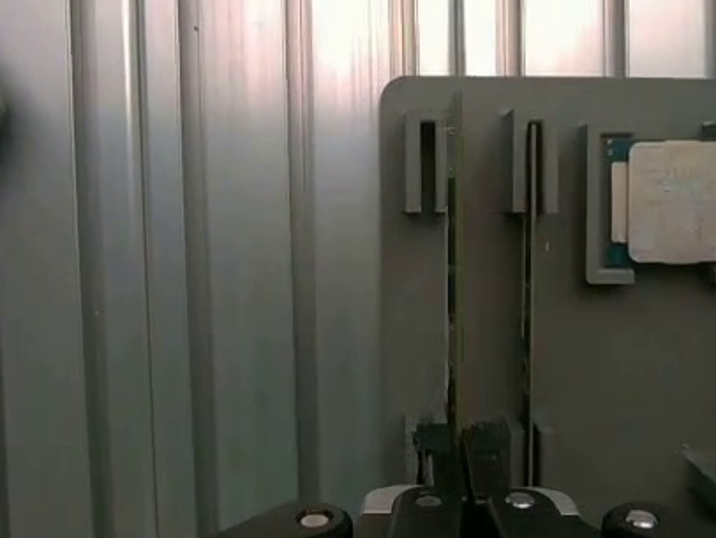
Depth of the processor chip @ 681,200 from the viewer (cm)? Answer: 23.3 cm
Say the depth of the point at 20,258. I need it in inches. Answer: 10.6 in
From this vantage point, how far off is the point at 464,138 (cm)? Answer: 24.9 cm
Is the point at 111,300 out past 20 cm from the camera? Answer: Yes
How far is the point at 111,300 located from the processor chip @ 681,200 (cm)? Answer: 21.2 cm
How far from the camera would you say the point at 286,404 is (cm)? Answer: 27.0 cm
